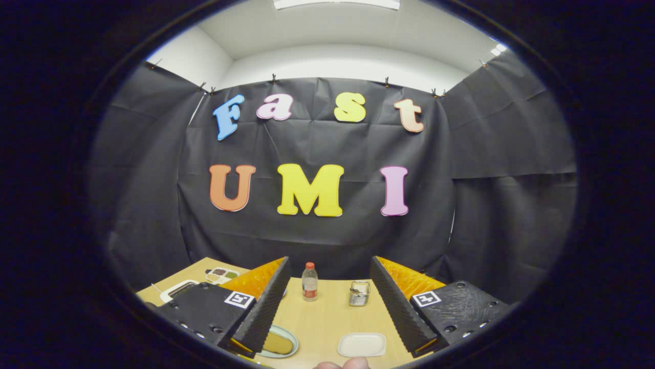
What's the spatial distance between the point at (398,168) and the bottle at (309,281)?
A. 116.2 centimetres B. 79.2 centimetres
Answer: B
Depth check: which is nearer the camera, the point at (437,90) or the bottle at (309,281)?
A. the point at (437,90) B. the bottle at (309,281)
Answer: B
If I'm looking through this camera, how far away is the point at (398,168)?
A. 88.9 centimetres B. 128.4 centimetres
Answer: A
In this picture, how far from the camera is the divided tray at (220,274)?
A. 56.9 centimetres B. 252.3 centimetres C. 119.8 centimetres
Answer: A
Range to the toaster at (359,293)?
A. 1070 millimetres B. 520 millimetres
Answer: B
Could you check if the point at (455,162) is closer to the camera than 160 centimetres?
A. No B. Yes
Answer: B
